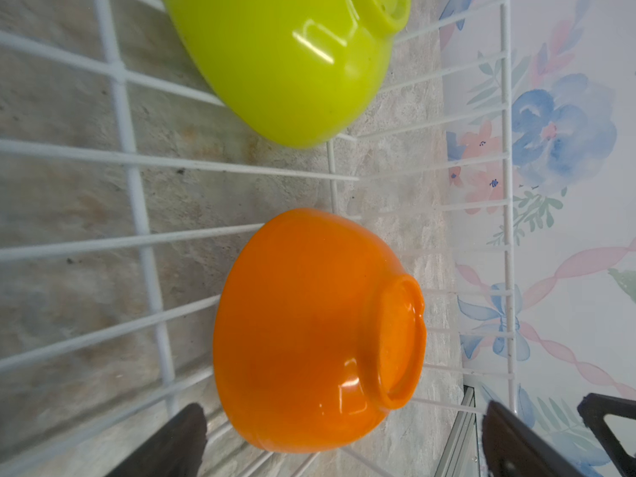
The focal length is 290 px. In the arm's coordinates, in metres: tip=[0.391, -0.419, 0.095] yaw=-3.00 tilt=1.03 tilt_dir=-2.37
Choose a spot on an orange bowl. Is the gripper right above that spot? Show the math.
Orange bowl: pixel (318, 328)
Where the gripper would land: (307, 406)
Gap right in the picture ≈ 0.002 m
Gap up in the picture ≈ 0.026 m
Picture right, in the arm's axes = (cos(yaw), sin(yaw)) = (cos(-3.00), sin(-3.00)) = (-0.990, -0.141)
Picture up, in the arm's axes = (-sin(yaw), cos(yaw)) = (0.141, -0.990)
Move = gap right × picture right + gap up × picture up = 0.002 × (-0.990, -0.141) + 0.026 × (0.141, -0.990) = (0.002, -0.026) m
Target = tip + move = (0.391, -0.419) + (0.002, -0.026) = (0.393, -0.445) m
Distance to move = √(0.002² + (-0.026)²) = 0.026 m
Lined up (within 0.02 m)? 0.026 ≥ 0.02, so no
